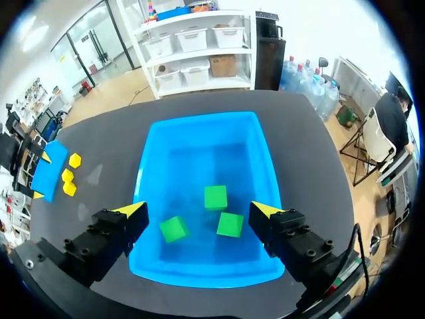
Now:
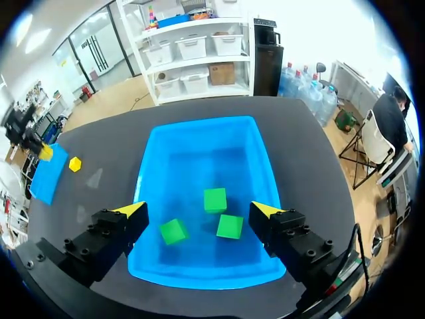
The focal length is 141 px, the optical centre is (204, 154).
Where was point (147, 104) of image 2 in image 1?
[147, 96]
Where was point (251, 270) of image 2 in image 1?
[250, 268]
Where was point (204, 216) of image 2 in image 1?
[205, 213]
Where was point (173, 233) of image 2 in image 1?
[174, 231]
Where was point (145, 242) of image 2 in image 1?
[145, 240]
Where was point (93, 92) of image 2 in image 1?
[92, 86]
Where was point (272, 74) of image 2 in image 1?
[274, 67]
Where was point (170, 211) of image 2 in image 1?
[171, 209]
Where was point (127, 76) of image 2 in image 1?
[127, 69]
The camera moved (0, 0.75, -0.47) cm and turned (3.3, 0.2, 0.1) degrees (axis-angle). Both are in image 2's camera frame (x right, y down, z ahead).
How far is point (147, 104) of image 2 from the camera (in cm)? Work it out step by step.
Same point in image 1: (147, 96)
Lens distortion: too large to triangulate
Estimated depth ≈ 176.3 cm
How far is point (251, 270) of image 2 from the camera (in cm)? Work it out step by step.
Same point in image 1: (250, 268)
Lens distortion: too large to triangulate
Estimated depth ≈ 13.2 cm
